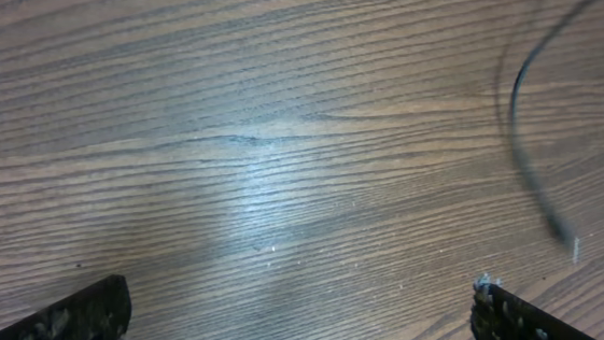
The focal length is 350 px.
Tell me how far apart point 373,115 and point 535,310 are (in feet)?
0.65

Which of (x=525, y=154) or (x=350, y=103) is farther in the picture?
(x=525, y=154)

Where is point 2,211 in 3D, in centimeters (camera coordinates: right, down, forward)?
(-16.5, 2.3, 19.3)

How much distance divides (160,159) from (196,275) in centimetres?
7.5

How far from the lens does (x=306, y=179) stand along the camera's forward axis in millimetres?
241

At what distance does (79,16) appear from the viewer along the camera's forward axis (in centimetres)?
21.6

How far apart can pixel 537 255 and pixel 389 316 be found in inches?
5.68

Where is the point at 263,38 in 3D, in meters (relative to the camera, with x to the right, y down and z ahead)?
(-0.027, -0.092, 0.246)

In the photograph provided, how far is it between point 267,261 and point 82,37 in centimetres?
18.1

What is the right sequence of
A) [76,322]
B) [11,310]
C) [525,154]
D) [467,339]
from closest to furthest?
[76,322] < [11,310] < [467,339] < [525,154]

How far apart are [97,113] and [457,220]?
0.855 ft

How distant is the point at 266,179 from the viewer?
233mm

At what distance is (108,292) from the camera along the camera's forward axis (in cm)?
8.4

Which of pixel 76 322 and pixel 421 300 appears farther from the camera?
pixel 421 300

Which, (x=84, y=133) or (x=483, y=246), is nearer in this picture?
(x=84, y=133)

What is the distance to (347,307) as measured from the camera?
0.777ft

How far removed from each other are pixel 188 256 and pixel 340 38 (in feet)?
0.61

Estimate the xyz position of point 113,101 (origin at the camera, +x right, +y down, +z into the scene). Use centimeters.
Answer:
(-11.5, -4.2, 21.5)

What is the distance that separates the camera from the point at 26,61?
20.5cm

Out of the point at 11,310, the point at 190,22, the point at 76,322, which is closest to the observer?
the point at 76,322

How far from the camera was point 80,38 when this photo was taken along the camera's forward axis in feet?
0.70

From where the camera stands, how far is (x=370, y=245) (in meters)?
0.25

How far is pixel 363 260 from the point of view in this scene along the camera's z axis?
24.4 centimetres
